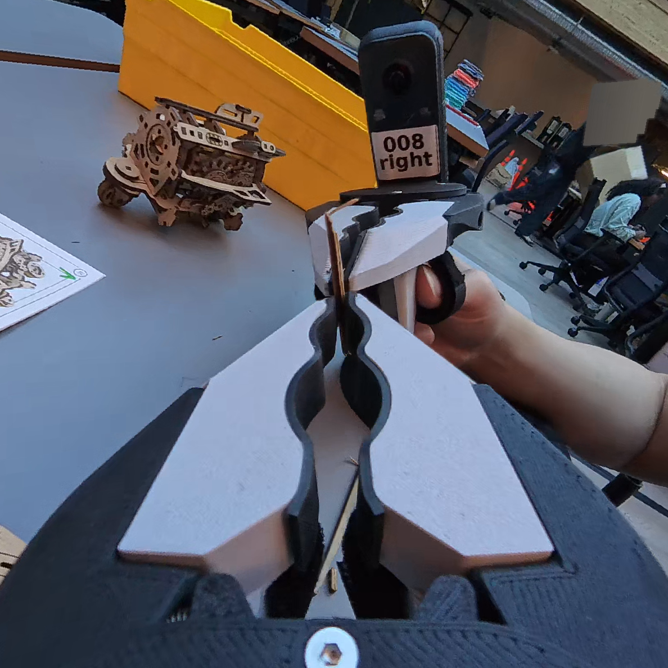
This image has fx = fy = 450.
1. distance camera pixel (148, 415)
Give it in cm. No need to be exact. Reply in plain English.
The camera is 20 cm from pixel (148, 415).
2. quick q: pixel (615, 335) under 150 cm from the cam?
no
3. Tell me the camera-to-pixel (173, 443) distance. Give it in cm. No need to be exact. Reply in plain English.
Roughly 8 cm.
